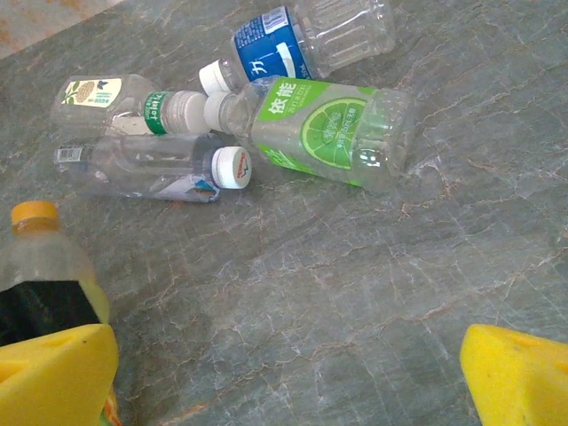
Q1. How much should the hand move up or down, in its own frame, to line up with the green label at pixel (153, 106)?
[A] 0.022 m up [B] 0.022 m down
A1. A

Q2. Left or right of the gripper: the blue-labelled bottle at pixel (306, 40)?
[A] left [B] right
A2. B

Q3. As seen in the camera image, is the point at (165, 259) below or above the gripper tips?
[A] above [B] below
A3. A

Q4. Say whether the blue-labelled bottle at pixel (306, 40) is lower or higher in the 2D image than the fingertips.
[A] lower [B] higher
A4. B

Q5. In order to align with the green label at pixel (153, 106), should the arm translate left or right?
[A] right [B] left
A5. B

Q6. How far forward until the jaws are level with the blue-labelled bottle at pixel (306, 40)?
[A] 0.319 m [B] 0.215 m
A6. B

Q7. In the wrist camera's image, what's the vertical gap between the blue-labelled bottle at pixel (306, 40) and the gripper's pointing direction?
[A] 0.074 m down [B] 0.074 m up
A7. B

